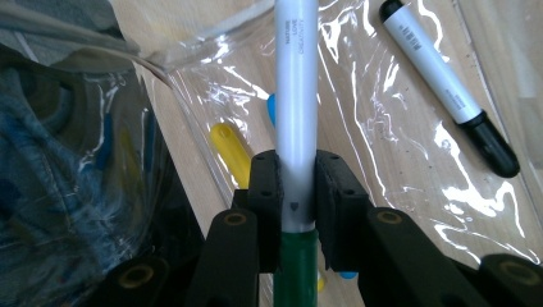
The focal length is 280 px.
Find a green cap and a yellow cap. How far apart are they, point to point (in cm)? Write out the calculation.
Green cap: at (295, 267), depth: about 9.4 cm
Yellow cap: at (231, 150), depth: about 18.8 cm
Difference across the image: about 5.4 cm
Depth difference = 18.8 - 9.4 = 9.4 cm
Total distance = sqrt(difference across the image^2 + depth difference^2) = sqrt(5.4^2 + 9.4^2) = 10.8 cm
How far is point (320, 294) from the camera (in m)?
0.205
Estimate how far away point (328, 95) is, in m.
0.188
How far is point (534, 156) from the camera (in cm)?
18.2
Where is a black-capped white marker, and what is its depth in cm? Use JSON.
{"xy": [442, 82], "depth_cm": 17.0}
